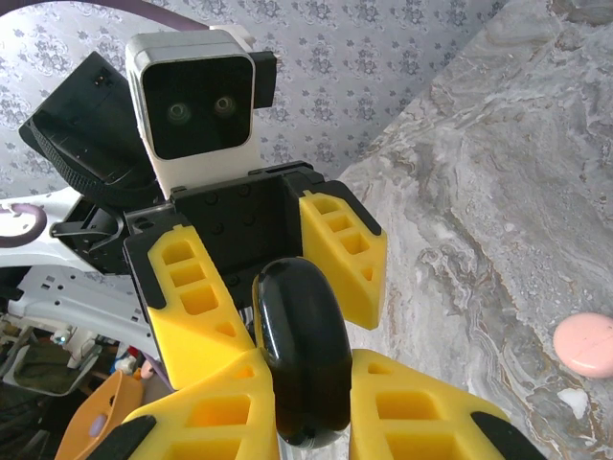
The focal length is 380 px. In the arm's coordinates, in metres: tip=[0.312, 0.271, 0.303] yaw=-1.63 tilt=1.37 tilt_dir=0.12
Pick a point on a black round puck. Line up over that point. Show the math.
Black round puck: pixel (302, 345)
Where the gripper would land: (312, 371)
Error right in the picture ≈ 0.010 m, after correcting for the viewing angle (in raw pixels, the point is left of the landing spot)
Error up in the picture ≈ -0.004 m
Picture right, in the arm's axes = (cos(yaw), sin(yaw)) = (cos(-1.63), sin(-1.63)) = (-0.059, -0.998)
Picture up, in the arm's axes = (-sin(yaw), cos(yaw)) = (0.998, -0.059)
Move = error right × picture right + error up × picture up = 0.010 × (-0.059, -0.998) + (-0.004) × (0.998, -0.059) = (-0.005, -0.010) m
Target = tip + move = (0.312, 0.271) + (-0.005, -0.010) = (0.307, 0.261) m
Distance to move = √((-0.005)² + (-0.010)²) = 0.011 m
Lined up to begin with (within 0.02 m)? 0.011 < 0.02, so yes
